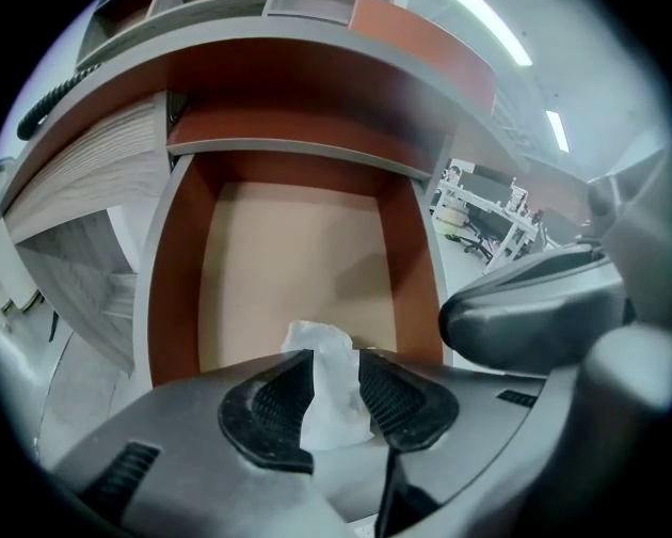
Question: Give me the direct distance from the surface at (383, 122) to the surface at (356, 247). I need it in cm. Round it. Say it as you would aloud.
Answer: Eleven centimetres

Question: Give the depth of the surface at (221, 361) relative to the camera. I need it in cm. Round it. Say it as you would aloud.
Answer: Ten centimetres

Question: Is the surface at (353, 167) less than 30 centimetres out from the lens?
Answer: Yes

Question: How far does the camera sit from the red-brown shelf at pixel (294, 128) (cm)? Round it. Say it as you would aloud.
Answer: Eight centimetres

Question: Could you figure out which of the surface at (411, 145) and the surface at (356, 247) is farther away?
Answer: The surface at (356, 247)

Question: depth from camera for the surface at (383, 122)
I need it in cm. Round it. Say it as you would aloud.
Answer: Nine centimetres

